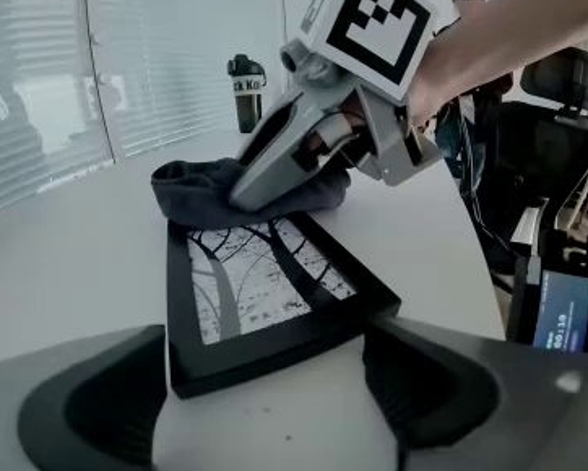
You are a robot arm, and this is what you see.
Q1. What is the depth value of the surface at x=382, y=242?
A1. 20.5cm

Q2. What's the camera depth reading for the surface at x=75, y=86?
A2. 34.0cm

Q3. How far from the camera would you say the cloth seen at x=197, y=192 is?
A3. 17.8cm

